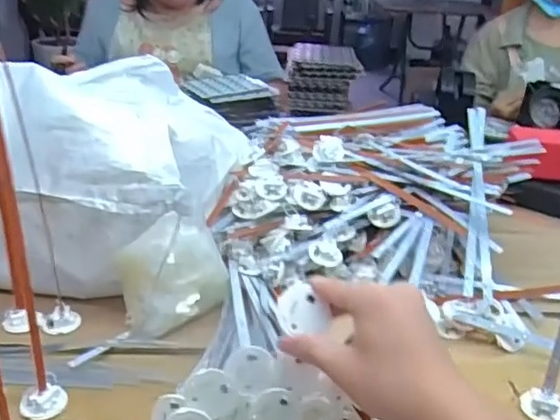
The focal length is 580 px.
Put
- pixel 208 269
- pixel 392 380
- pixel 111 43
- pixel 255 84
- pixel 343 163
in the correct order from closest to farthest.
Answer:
pixel 392 380 < pixel 208 269 < pixel 343 163 < pixel 255 84 < pixel 111 43

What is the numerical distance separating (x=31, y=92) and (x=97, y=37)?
104.5 cm

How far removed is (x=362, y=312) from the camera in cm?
36.4

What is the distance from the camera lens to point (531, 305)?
0.671 meters

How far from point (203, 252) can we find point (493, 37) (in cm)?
132.5

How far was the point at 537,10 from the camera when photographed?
159.2 centimetres

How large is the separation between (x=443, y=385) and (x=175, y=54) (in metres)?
1.308

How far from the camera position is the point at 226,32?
1.552m

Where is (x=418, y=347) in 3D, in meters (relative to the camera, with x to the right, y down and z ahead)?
(0.083, 0.082, 0.345)

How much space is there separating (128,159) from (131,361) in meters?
0.198

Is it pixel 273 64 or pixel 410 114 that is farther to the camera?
pixel 273 64

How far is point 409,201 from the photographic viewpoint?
0.703 metres

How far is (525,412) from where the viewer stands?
1.762ft

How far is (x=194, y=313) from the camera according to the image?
622 mm

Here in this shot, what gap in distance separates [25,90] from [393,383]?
1.624 ft

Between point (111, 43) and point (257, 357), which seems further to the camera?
point (111, 43)

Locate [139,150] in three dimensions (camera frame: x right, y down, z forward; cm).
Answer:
(-12.9, -5.5, 53.2)

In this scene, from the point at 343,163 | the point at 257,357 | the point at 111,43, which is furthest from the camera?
the point at 111,43

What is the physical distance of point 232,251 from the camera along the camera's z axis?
0.720 m

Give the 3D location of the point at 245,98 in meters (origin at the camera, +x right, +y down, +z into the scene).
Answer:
(-0.070, -0.226, 1.173)

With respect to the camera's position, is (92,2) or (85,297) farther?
(92,2)

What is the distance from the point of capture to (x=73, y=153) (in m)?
0.555

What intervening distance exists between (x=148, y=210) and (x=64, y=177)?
9.8cm
